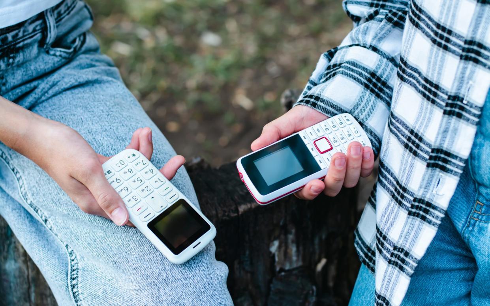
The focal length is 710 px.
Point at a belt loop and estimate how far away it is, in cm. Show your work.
Position in the image: (50, 27)
Endpoints: (50, 8), (50, 46)
Size in the image = 46 - 8 = 38 px
Actual size ~ 3.7 cm
Distance = focal length * actual size / size in the image = 710 * 3.7 / 38 = 69.1 cm
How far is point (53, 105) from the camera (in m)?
0.692
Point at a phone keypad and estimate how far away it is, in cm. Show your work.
Position in the image: (140, 185)
Endpoints: (108, 163), (168, 206)
Size in the image = sqrt((168 - 108)**2 + (206 - 163)**2) = 74 px
Actual size ~ 6.7 cm
Distance = focal length * actual size / size in the image = 710 * 6.7 / 74 = 64.3 cm
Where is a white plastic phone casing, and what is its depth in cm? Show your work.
Position in the image: (314, 176)
Endpoints: (251, 193), (358, 124)
Size in the image = sqrt((358 - 251)**2 + (193 - 124)**2) = 127 px
Actual size ~ 11.6 cm
Distance = focal length * actual size / size in the image = 710 * 11.6 / 127 = 64.9 cm
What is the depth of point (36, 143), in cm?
62.2
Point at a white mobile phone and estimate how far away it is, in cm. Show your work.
Position in the image: (297, 157)
Endpoints: (246, 186), (359, 125)
Size in the image = sqrt((359 - 246)**2 + (186 - 125)**2) = 128 px
Actual size ~ 11.9 cm
Distance = focal length * actual size / size in the image = 710 * 11.9 / 128 = 66.0 cm
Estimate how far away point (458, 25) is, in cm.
56.2
